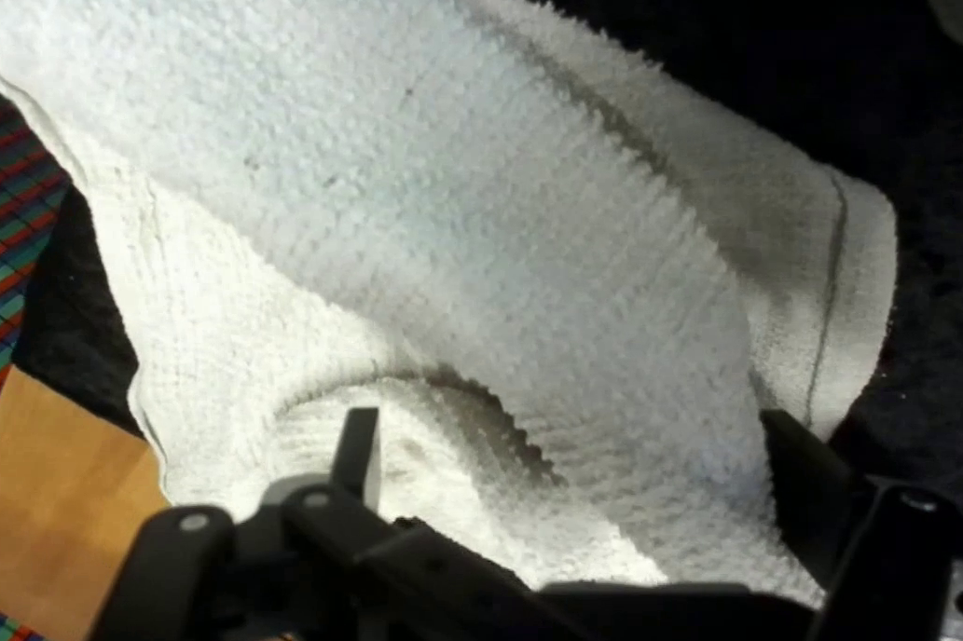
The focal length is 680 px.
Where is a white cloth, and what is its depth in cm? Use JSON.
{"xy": [442, 214], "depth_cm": 14.0}
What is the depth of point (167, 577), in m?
0.10
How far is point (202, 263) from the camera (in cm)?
21.8
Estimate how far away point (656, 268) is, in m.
0.14
